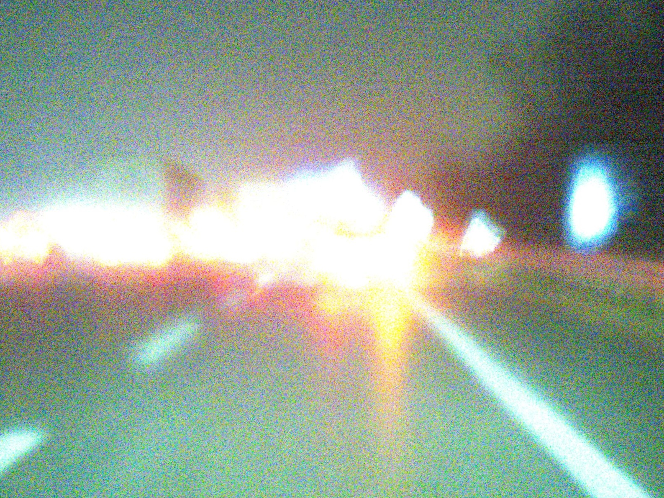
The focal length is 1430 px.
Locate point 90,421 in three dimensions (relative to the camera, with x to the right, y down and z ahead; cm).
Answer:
(-189, 134, 1126)

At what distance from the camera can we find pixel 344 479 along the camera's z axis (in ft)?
28.4

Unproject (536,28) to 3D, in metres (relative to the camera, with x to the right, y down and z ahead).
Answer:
(5.34, -5.71, 37.31)

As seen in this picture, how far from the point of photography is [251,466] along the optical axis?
9.12m

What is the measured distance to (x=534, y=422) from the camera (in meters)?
11.5

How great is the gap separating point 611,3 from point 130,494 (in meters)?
30.9

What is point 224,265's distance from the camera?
56.5 meters

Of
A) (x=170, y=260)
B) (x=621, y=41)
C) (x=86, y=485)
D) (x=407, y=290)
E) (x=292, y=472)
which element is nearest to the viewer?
(x=86, y=485)

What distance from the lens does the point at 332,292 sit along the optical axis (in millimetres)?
30414

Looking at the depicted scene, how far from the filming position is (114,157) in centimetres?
5292

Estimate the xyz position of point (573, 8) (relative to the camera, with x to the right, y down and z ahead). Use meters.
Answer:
(6.28, -6.21, 37.11)

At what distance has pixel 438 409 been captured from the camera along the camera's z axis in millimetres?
11973

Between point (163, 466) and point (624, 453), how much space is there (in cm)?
305

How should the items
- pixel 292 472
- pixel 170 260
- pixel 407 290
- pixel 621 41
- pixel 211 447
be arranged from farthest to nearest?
pixel 170 260 > pixel 621 41 > pixel 407 290 > pixel 211 447 > pixel 292 472

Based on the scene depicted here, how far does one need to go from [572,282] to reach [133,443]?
28.4 m

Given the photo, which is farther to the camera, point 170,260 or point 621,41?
point 170,260

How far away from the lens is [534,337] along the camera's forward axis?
3772cm

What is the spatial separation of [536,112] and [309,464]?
2932cm

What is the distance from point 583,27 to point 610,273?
252 inches

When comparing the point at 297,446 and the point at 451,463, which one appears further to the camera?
the point at 297,446

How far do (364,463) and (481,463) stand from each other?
75 centimetres

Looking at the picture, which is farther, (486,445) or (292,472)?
(486,445)

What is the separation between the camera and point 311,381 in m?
14.0
